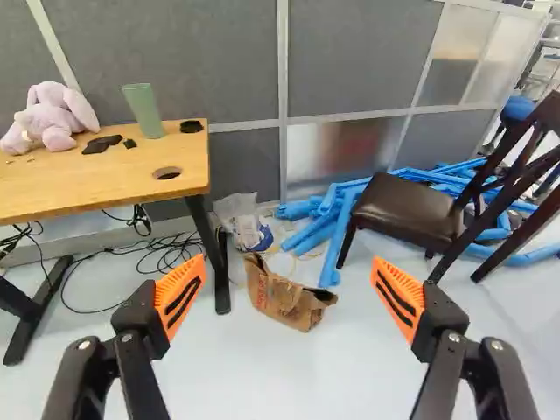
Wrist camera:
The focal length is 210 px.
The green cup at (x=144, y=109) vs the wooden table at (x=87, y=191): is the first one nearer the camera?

No

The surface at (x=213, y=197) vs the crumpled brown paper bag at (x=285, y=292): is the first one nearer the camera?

No

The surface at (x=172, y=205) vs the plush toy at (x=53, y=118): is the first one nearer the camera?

No

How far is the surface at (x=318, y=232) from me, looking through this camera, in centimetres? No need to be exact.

Close to 129cm.

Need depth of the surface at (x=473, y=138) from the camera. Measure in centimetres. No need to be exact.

162cm, roughly.

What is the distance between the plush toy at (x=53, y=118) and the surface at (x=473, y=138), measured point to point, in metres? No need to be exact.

Looks like 2.47m.

